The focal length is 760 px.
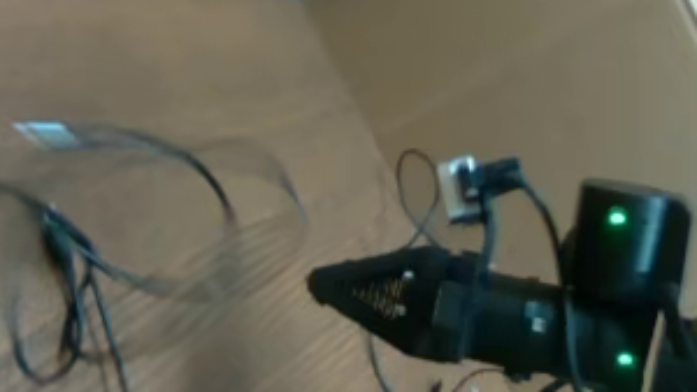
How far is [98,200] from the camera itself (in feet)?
1.879

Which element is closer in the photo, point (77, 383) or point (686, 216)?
point (686, 216)

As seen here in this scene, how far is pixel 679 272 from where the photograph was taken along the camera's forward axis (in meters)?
0.418

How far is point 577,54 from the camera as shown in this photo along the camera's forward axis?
903mm

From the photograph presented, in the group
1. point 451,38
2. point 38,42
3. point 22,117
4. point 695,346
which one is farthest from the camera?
point 451,38

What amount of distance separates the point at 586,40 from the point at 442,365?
43.1cm

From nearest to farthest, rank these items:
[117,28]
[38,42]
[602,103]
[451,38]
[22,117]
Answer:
1. [22,117]
2. [38,42]
3. [117,28]
4. [602,103]
5. [451,38]

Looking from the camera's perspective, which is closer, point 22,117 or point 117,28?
point 22,117

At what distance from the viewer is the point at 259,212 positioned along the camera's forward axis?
72.9 centimetres

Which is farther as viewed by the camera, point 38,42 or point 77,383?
point 38,42

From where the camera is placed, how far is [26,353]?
470mm

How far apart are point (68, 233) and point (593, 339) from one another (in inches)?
13.87

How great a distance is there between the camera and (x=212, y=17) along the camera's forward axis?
824 mm

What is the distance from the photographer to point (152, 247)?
594 mm

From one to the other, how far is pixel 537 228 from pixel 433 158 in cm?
16.6

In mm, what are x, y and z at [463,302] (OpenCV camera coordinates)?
(67, 61, 427)

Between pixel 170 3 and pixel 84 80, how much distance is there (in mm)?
181

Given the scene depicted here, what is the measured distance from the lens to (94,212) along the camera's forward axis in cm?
56.3

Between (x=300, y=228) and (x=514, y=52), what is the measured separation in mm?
367

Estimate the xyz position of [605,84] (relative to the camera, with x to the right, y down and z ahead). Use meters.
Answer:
(0.316, -0.137, 0.897)

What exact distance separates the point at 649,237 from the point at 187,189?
39.3 cm

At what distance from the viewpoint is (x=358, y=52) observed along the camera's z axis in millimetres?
1014

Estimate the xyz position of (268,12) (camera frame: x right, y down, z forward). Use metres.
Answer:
(-0.093, -0.221, 0.932)
